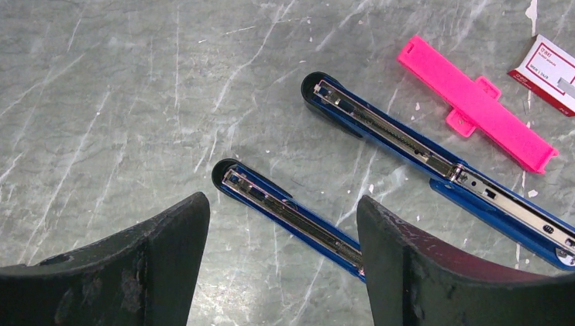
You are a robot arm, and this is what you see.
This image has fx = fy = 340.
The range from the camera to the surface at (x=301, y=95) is 0.29 metres.
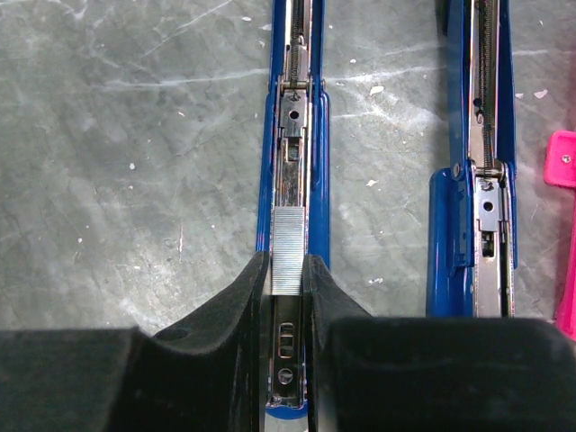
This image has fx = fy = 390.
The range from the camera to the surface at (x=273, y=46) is 0.20 metres.
